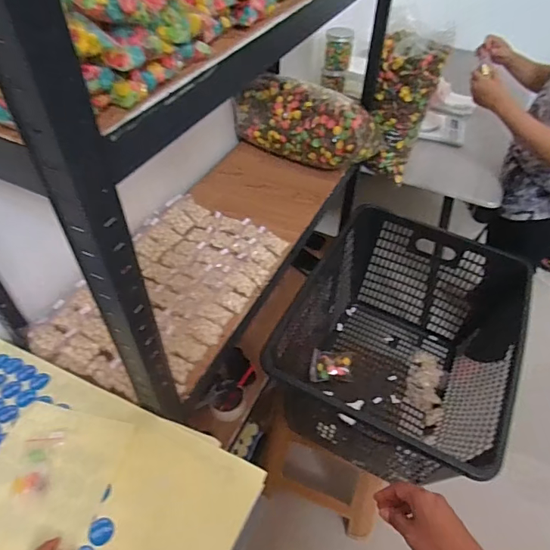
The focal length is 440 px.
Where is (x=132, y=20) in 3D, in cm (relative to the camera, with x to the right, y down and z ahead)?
(-10.9, -19.6, 33.8)

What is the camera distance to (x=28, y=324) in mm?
727

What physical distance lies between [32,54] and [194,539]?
0.51m

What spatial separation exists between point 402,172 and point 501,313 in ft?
1.46

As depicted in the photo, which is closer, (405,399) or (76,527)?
(76,527)

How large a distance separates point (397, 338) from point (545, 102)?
2.171ft

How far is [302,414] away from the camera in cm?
104.4

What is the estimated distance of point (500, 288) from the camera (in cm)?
103.2

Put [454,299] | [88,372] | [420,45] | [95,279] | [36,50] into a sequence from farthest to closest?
[454,299] > [420,45] > [88,372] > [95,279] > [36,50]

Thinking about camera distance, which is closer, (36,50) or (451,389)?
(36,50)

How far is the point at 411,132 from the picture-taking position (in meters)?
1.12

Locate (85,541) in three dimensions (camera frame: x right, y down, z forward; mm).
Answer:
(-220, 309, 509)

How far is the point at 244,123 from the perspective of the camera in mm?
1072

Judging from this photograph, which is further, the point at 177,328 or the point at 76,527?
the point at 177,328

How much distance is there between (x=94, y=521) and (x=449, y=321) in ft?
3.06

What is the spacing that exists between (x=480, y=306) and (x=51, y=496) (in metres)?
0.97

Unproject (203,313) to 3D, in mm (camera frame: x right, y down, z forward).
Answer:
(-122, 65, 744)

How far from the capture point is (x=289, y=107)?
1.01 meters

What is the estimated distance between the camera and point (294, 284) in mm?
1163

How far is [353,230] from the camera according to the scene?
114.0 cm

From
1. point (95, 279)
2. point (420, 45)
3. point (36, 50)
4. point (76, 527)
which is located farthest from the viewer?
point (420, 45)

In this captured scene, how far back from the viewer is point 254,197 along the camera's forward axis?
1.02 metres

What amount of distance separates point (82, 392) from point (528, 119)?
3.605 ft
